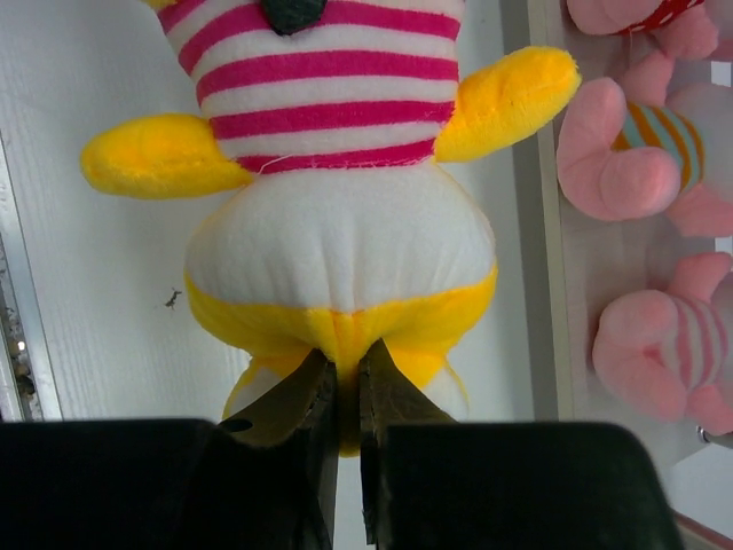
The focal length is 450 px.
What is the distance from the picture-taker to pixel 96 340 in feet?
0.89

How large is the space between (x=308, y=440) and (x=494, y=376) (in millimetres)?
363

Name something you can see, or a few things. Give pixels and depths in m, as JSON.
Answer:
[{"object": "legs", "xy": [348, 372], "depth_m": 0.119}]

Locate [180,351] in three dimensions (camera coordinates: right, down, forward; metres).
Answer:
(-0.121, 0.047, 0.291)

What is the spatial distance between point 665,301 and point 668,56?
0.17m

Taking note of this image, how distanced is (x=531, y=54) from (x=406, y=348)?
0.09m

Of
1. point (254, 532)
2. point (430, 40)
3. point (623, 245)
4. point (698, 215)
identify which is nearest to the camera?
point (254, 532)

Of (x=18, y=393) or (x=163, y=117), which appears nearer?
(x=163, y=117)

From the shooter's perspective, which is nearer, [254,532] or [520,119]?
[254,532]

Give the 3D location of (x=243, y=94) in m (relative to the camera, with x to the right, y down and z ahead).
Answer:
(-0.032, -0.046, 0.114)

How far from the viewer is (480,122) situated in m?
0.13

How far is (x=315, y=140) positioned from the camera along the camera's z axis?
11.6cm

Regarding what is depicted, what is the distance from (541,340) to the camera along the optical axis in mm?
419

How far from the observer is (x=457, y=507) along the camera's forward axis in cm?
3.0

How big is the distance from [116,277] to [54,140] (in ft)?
0.28

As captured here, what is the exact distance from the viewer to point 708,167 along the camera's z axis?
0.29 meters

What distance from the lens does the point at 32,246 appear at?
25.4cm

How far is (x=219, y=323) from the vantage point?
12.8 centimetres
